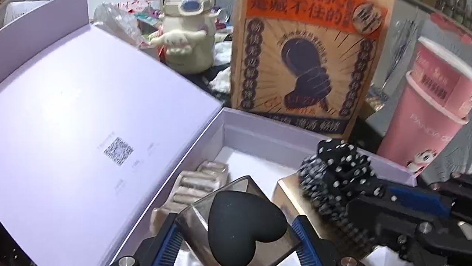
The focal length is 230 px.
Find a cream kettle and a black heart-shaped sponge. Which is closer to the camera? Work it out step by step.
Cream kettle: pixel (188, 28), depth: about 31.1 cm
Black heart-shaped sponge: pixel (241, 219), depth: about 8.8 cm
Depths: 8.8 < 31.1
Closer to the camera: black heart-shaped sponge
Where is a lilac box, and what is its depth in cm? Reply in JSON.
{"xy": [75, 131], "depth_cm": 15.2}
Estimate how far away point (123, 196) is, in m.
0.150
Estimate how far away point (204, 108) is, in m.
0.222
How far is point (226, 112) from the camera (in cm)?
23.6
